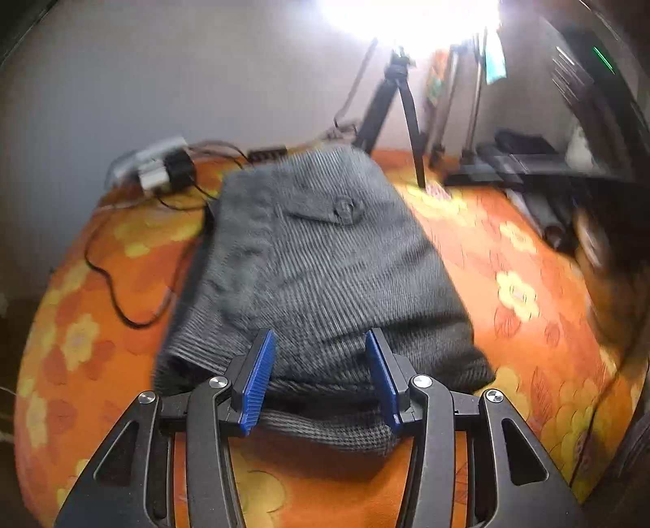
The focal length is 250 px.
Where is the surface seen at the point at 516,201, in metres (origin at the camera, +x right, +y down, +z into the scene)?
(0.348, -0.119, 0.329)

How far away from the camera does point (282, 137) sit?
41.5 cm

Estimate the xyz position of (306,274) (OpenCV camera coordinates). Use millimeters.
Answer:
(-9, 4, 165)

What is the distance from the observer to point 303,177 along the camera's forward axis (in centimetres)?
21.3

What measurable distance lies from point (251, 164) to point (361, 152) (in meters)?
0.221

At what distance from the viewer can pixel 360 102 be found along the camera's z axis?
0.387m

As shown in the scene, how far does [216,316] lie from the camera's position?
0.482ft

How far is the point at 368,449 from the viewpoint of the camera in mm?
100

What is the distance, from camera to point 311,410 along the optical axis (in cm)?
11.6

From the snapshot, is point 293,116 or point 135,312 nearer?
point 135,312

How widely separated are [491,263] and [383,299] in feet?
0.621

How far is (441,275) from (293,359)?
0.120 meters

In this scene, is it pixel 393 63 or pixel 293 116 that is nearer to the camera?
pixel 393 63

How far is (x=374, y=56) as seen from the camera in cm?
31.8

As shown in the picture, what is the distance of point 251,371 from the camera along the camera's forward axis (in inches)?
3.29

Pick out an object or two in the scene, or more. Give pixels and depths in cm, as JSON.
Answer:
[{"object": "orange flowered cloth", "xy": [527, 284], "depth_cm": 22.0}, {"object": "grey tweed pants", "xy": [317, 264], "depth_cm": 17.1}]

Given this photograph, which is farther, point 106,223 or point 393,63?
point 106,223

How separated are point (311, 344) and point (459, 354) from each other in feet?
0.289
